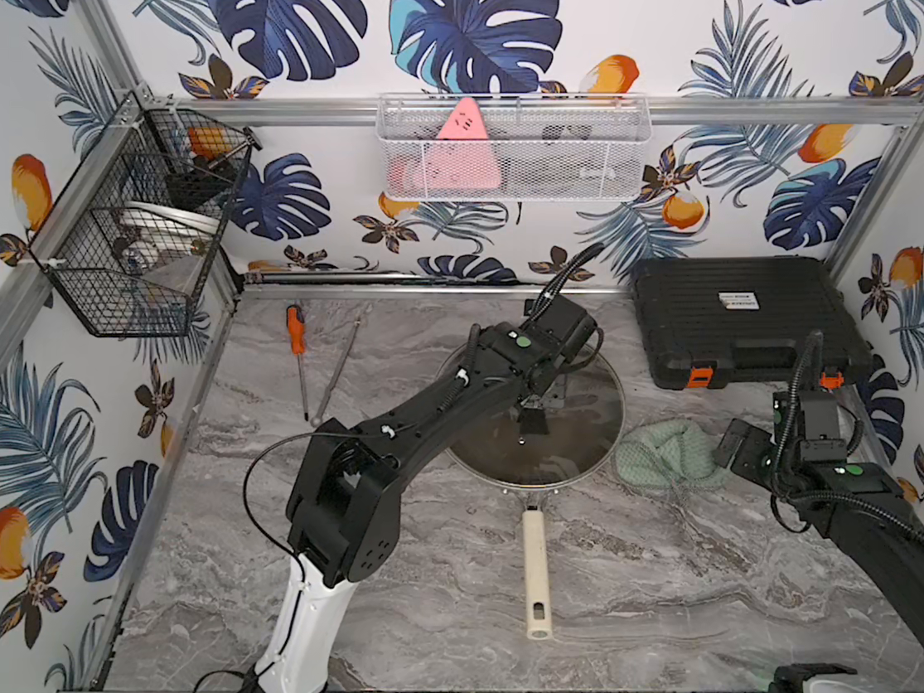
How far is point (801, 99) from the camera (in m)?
0.955
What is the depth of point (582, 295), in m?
1.299
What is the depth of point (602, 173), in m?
0.903
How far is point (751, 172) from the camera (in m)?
1.058
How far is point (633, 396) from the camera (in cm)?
108.9
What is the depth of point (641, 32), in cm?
87.6
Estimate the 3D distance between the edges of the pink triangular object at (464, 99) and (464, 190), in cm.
13.1
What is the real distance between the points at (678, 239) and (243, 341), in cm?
84.4
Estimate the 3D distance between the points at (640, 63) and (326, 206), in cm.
58.5
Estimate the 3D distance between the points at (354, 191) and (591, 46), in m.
0.467
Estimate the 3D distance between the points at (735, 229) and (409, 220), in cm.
60.9
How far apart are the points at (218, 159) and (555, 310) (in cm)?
59.2
